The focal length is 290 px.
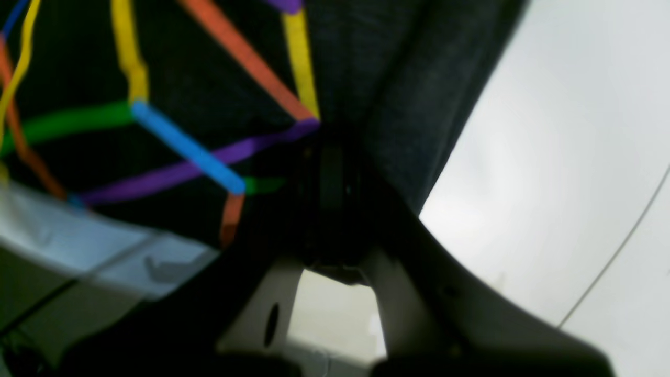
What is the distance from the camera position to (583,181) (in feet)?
0.394

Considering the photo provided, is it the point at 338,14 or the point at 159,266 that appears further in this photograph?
the point at 159,266

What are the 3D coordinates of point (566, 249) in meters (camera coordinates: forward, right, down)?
(0.132, 0.107, 0.028)

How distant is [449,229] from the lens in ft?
0.431

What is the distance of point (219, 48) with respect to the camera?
0.105m

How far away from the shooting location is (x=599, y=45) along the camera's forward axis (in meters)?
0.102

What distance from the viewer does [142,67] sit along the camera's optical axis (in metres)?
0.115

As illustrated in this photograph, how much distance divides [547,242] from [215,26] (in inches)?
6.54

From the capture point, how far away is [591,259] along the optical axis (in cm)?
13.3

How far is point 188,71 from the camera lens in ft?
0.356

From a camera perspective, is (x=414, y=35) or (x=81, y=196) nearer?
(x=414, y=35)

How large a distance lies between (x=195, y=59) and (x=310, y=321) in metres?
0.134

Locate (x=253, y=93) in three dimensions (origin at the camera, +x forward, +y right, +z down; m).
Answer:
(0.110, -0.032, -0.036)

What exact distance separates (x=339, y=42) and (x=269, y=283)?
0.274ft

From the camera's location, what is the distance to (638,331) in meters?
0.146

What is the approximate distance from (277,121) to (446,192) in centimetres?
7.8

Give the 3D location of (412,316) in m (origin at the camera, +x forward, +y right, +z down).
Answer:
(0.061, 0.016, 0.027)

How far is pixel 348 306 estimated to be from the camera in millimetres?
149

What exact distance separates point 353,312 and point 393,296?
0.089 meters

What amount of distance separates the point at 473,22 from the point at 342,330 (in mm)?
152
